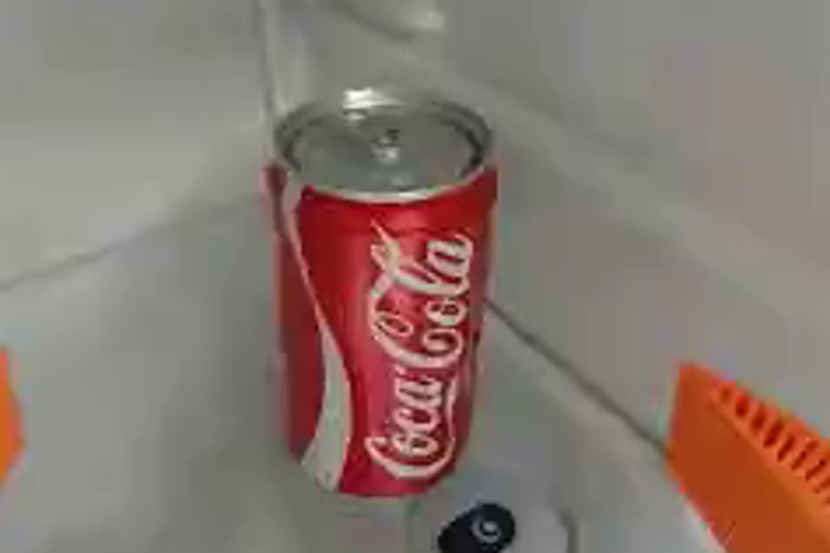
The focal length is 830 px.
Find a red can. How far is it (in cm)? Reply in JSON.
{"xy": [379, 176], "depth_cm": 19.0}
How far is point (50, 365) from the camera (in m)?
0.35
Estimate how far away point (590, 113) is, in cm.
23.7
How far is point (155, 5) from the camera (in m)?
0.33
